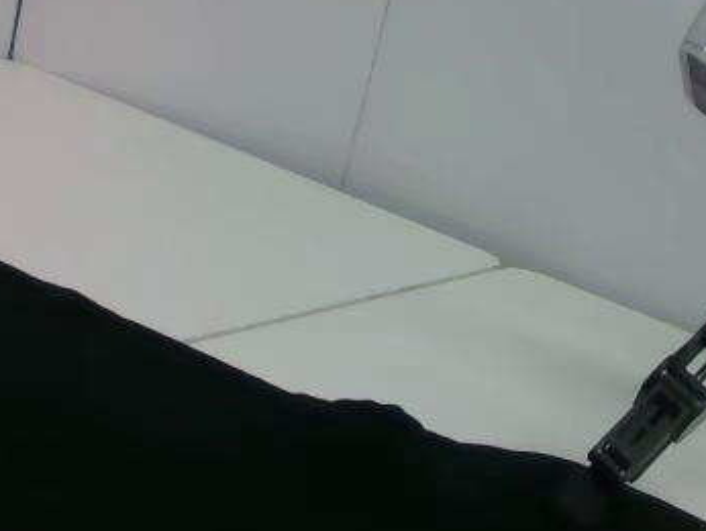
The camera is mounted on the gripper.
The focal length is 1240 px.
Less than 200 centimetres between the lens and pixel <284, 27>? (Y/N) -> Y
Report the depth value at pixel <52, 446>. A rough figure will do. -> It's roughly 49 centimetres from the lens.
Pixel <474, 423> — depth? A rough figure will do. -> Pixel <474, 423> sits about 62 centimetres away.
